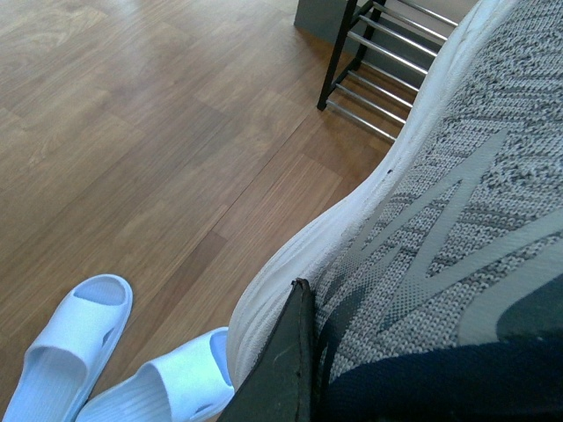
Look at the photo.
what depth is the point at [195, 51] at
I need it in cm. -> 79.6 cm
Quick one: depth of the point at [108, 338]? I need it in cm. -> 46.5 cm
Find the depth of the point at [498, 154]. I need it in cm. -> 7.7 cm
What is the direct line distance between the point at [413, 295] and the thick white sole at [365, 204]? I need it in cm. -> 5.1 cm
So how far away from us is the thick white sole at [365, 204] in this picture? I need it in cm. -> 11.1 cm
